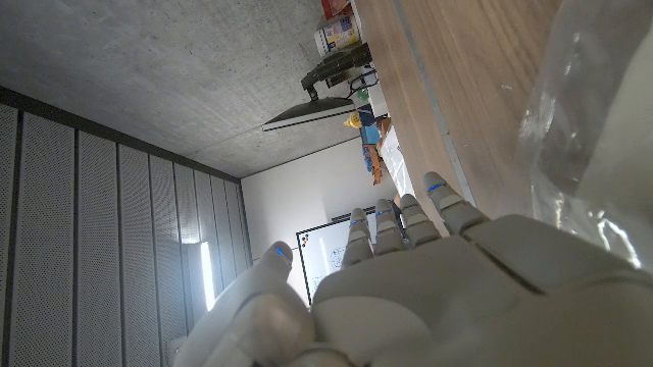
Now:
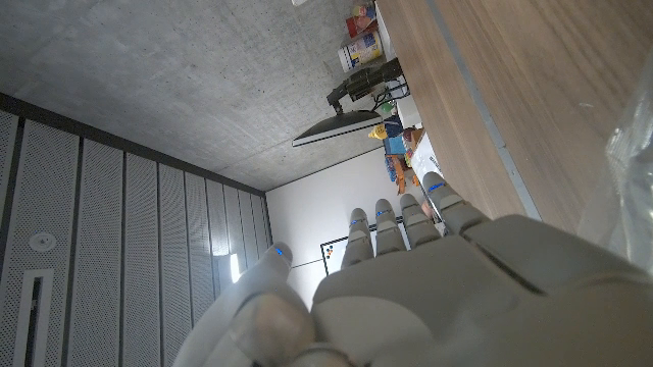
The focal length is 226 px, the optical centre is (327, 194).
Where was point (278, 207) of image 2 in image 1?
[253, 195]
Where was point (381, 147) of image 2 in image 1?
[358, 137]
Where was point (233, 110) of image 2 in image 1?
[202, 90]
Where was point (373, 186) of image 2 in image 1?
[351, 175]
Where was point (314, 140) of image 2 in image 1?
[287, 124]
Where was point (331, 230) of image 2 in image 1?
[307, 219]
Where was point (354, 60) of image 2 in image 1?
[330, 44]
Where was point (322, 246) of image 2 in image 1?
[298, 234]
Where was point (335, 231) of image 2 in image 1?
[311, 220]
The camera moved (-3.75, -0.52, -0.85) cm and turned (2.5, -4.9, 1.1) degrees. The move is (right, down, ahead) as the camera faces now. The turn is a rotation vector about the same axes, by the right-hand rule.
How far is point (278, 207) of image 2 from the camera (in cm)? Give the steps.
In image 1: (253, 195)
Lens distortion: small
Without the rotation = (253, 195) rotated by (-2.5, 4.9, -1.1) degrees = (274, 206)
Disparity in x = 274 - 278 = -4 px, too small to triangulate
Depth ≈ 264.2 cm
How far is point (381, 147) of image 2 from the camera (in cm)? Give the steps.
In image 1: (358, 137)
Lens distortion: small
Without the rotation = (358, 137) rotated by (-2.5, 4.9, -1.1) degrees = (377, 146)
Disparity in x = 377 - 381 = -4 px, too small to triangulate
Depth ≈ 244.2 cm
